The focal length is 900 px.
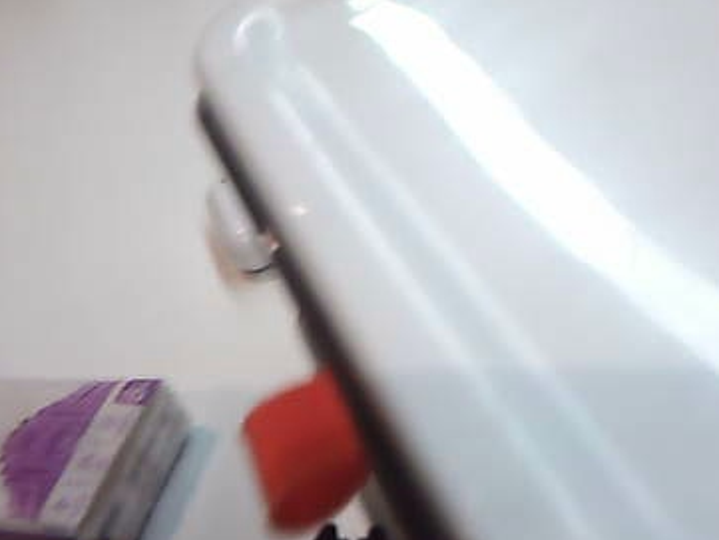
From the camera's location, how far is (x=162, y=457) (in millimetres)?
292

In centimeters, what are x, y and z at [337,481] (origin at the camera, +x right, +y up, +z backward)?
(-0.3, -2.7, -11.9)

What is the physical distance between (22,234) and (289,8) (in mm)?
325

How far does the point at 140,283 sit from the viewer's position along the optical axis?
0.376 meters

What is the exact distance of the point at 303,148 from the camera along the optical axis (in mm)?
119

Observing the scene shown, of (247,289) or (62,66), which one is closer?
(247,289)

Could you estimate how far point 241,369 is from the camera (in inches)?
12.64

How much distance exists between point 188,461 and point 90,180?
197mm

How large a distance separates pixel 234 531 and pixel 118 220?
186 mm

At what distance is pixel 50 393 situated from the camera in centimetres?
29.8

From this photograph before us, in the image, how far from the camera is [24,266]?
16.25 inches

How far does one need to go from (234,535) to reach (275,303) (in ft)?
0.305

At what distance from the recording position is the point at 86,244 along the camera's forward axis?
1.347ft

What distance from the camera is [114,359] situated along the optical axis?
0.348 meters

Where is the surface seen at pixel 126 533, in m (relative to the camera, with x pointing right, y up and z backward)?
(-0.067, -0.075, -0.275)

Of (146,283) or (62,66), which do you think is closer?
(146,283)

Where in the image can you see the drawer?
(688, 236)

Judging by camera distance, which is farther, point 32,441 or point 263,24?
point 32,441
